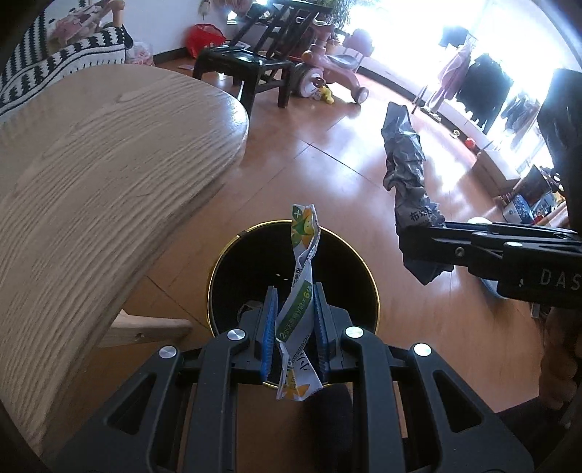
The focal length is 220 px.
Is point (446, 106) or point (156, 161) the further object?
point (446, 106)

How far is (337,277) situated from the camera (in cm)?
39.0

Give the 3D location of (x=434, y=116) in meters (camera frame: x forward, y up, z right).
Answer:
(2.067, 1.489, 1.772)

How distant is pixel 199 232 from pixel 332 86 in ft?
5.477

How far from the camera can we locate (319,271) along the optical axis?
415mm

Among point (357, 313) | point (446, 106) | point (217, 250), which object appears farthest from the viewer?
point (446, 106)

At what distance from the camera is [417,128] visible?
1621 mm

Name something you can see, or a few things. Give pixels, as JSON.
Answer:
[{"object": "round wooden table", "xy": [91, 164]}]

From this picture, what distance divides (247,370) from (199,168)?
0.102 m

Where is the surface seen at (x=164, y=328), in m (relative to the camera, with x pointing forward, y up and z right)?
(0.311, -0.157, -0.217)

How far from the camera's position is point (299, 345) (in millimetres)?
99

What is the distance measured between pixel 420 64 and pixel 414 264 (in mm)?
3166

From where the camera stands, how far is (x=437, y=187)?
1112mm

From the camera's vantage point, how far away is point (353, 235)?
2.348 feet

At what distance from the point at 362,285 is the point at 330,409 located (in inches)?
10.79

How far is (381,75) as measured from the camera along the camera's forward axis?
7.290ft

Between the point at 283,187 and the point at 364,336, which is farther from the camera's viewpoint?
the point at 283,187

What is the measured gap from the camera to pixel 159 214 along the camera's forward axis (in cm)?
9.1
